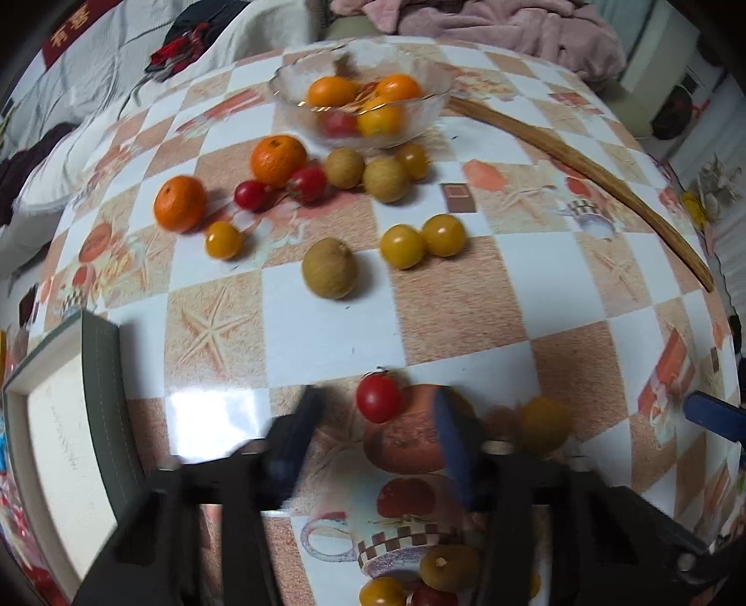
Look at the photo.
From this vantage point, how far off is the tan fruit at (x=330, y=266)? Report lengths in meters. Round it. 0.12
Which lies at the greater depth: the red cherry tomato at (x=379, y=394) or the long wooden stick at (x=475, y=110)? long wooden stick
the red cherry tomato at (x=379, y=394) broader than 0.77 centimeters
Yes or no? Yes
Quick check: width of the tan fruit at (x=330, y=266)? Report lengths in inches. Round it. 1
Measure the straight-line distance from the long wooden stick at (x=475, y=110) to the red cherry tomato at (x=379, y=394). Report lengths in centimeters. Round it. 24
